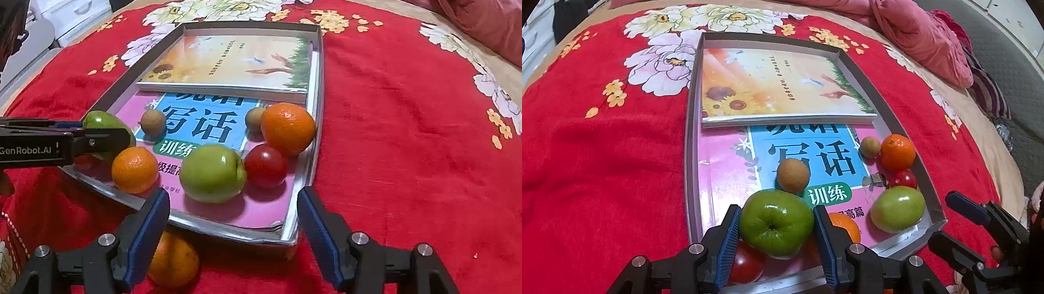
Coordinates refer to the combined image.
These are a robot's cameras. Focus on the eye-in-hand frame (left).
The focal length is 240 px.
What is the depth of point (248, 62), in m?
0.29
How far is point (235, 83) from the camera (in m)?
0.25
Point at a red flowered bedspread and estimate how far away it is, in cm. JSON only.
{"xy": [414, 135], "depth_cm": 17.9}
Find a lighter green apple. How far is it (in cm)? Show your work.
Pixel: (212, 173)
Edge pixels: (178, 173), (246, 173)
Span in the image = 246 - 178 = 68 px
Actual span ≈ 4.4 cm
Distance from the camera = focal length · actual span / span in the image = 240 · 4.4 / 68 = 15.5 cm
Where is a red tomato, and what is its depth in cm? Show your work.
Pixel: (264, 164)
Edge pixels: (245, 156), (285, 179)
Span in the image = √((285 - 245)² + (179 - 156)²) = 46 px
Actual span ≈ 3.2 cm
Distance from the camera = focal length · actual span / span in the image = 240 · 3.2 / 46 = 16.7 cm
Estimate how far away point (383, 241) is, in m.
0.12
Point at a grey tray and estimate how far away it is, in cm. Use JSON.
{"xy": [318, 104], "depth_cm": 19.7}
